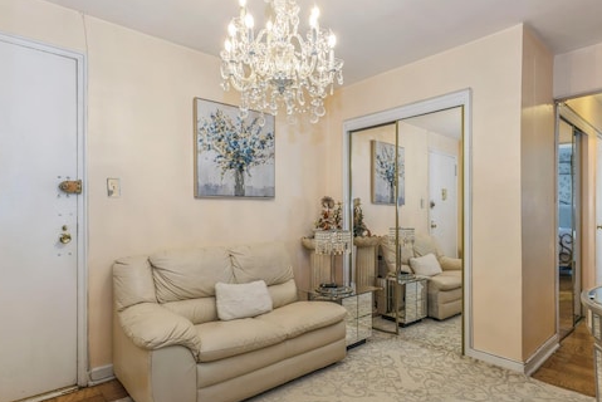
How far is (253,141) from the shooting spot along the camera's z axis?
3430mm

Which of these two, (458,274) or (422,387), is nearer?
(422,387)

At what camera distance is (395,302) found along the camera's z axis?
11.8 ft

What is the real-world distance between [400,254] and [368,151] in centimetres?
115

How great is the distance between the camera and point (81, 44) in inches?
101

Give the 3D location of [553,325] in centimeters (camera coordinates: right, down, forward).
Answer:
(227, 113, 315)

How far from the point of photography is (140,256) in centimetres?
263

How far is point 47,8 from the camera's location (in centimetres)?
243

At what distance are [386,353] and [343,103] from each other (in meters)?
2.64

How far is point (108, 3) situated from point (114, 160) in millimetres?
1073

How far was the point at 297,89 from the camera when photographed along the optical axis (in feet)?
7.05

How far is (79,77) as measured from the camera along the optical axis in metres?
2.54

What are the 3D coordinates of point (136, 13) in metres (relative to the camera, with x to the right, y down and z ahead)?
(-1.18, -1.34, 2.55)

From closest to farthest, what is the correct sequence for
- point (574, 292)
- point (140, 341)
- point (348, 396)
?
point (140, 341) → point (348, 396) → point (574, 292)

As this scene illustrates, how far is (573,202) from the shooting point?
12.5ft

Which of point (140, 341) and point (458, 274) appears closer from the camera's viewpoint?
point (140, 341)

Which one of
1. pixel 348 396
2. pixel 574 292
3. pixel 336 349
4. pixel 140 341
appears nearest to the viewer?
pixel 140 341

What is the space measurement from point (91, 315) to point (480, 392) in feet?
9.10

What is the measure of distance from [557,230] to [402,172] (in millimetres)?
1481

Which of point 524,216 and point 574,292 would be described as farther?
point 574,292

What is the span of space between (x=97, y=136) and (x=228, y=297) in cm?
153

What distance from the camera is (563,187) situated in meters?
3.52

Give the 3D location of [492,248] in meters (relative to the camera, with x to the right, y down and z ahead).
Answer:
(1.53, 0.38, 2.81)
